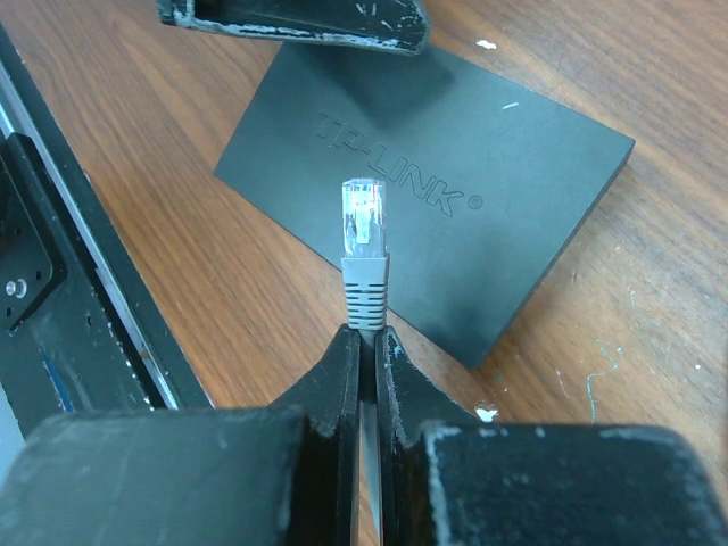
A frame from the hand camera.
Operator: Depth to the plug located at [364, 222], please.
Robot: 4.9 inches.
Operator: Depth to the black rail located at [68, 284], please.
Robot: 11.8 inches.
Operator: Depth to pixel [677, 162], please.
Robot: 6.5 inches.
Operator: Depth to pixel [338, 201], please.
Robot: 7.7 inches.
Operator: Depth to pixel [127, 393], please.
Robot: 10.7 inches.
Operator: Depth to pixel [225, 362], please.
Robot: 9.7 inches.
